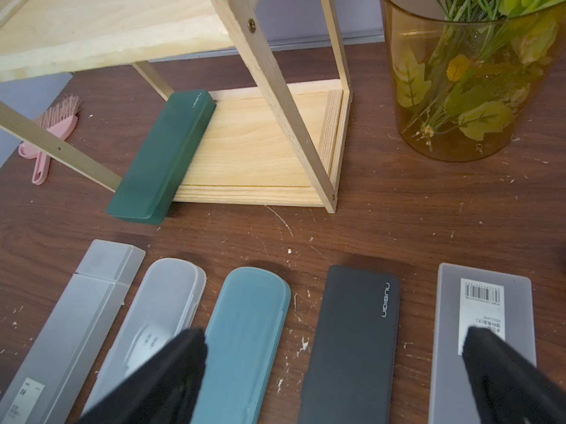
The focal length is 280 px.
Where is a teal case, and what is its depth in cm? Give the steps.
Position in the image: (142, 198)
Endpoints: (131, 220), (198, 91)
Size in pixels = sqrt((198 - 131)^2 + (220 - 91)^2) = 145 px
Actual size ≈ 20.8 cm
Distance from the camera = focal length * actual size / size in pixels = 280 * 20.8 / 145 = 40.2 cm
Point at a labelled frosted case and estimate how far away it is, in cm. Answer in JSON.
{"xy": [165, 303], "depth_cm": 31.9}
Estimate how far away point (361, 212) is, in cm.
32.3
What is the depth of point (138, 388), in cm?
6.7
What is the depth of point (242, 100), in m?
0.448
